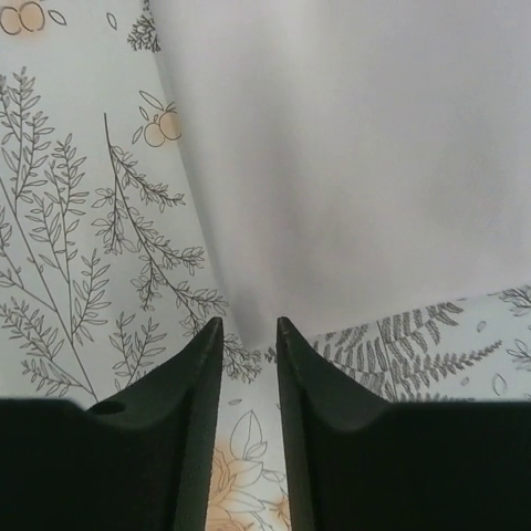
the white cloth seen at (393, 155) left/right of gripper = right
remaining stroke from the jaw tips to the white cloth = 5.8 centimetres
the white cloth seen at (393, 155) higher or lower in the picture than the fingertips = higher
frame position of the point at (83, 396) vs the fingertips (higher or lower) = lower
